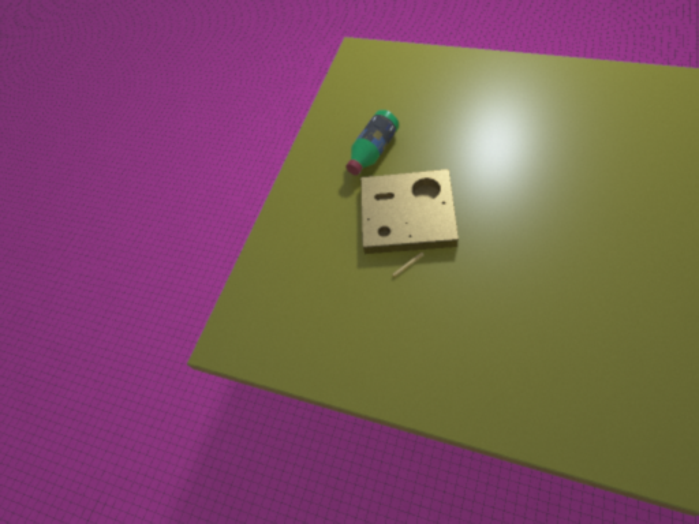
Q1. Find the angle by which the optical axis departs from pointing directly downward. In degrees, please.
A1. 32 deg.

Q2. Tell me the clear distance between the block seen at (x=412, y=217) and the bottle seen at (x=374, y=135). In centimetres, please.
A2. 1.2 centimetres.

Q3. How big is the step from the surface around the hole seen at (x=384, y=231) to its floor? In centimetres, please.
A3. 1.6 centimetres.

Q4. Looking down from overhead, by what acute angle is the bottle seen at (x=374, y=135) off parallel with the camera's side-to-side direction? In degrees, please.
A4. 59 deg.

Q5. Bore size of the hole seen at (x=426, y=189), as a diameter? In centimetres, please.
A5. 5.5 centimetres.

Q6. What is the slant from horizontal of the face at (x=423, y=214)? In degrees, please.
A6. 0 deg.

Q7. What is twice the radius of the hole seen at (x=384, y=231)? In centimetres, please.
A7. 2.4 centimetres.

